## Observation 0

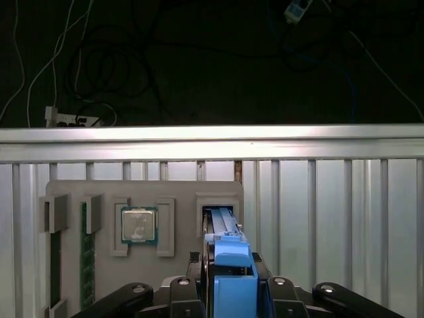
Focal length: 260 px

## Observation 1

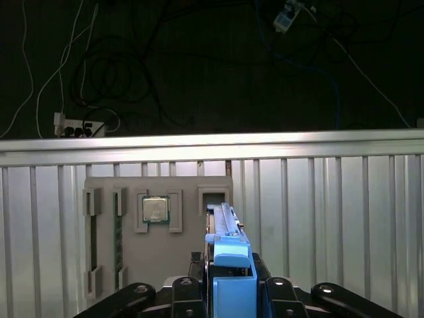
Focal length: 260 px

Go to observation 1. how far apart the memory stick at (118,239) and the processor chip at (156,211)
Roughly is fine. 6 centimetres.
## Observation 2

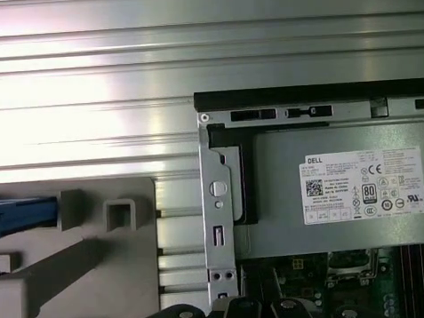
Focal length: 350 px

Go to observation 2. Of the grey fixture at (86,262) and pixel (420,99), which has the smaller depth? Pixel (420,99).
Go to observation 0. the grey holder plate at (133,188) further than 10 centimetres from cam Yep.
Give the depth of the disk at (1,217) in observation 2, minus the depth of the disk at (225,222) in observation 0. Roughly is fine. 7 centimetres.
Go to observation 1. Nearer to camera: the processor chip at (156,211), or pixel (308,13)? The processor chip at (156,211).
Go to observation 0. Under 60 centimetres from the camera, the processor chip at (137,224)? Yep.
